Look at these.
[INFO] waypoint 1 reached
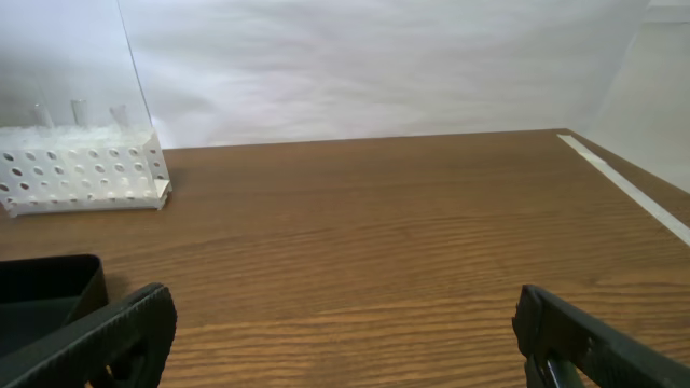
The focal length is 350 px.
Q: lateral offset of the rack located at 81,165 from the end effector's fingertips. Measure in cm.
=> Left 32.5 cm.
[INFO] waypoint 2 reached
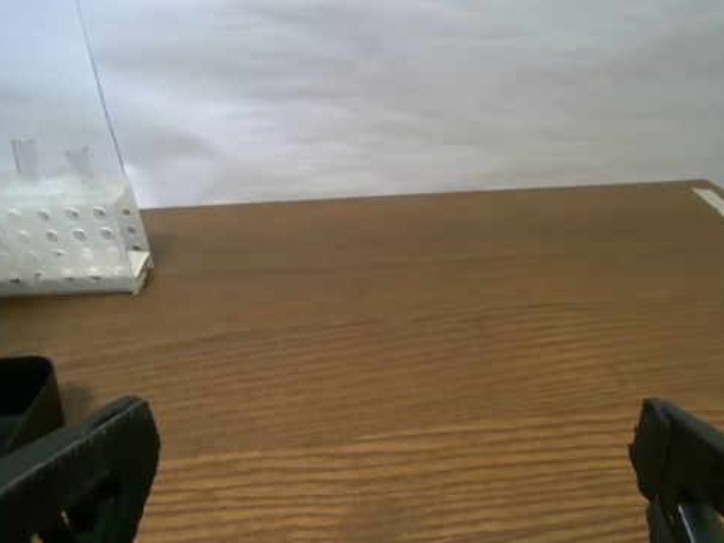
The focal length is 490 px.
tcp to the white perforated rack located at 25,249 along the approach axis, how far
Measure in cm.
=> 27.0 cm.
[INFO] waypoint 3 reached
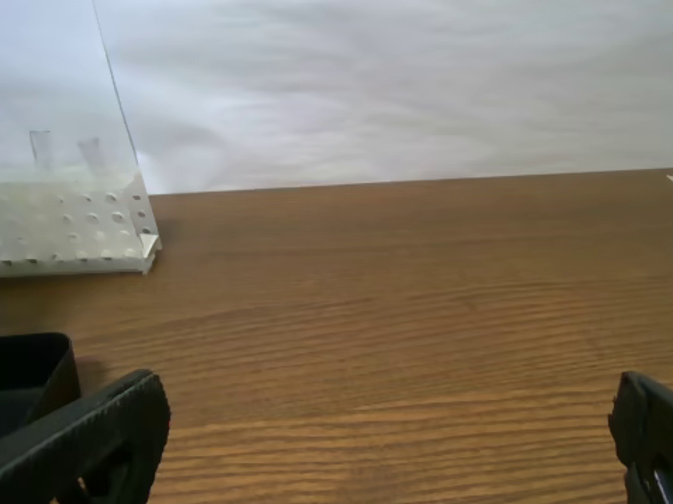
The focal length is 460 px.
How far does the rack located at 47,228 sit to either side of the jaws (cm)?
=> Left 32.9 cm.
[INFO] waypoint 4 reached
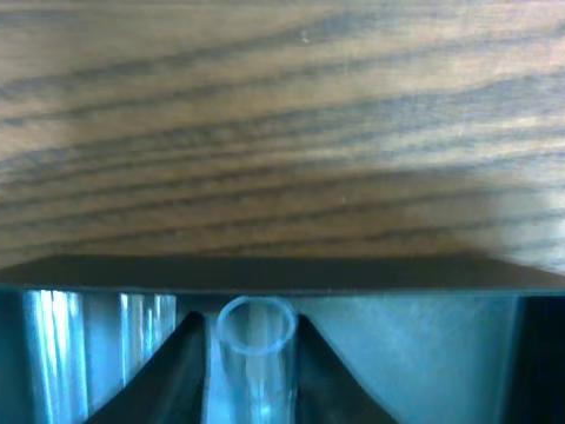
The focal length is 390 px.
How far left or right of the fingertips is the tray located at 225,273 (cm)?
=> Left 0.7 cm.
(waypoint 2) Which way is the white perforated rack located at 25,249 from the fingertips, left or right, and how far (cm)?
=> Left 33.1 cm.
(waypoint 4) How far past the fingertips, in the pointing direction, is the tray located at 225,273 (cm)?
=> 1.1 cm.
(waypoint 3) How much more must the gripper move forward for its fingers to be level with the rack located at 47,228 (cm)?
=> 27.0 cm.
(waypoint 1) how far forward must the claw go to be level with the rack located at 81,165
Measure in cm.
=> 27.2 cm.
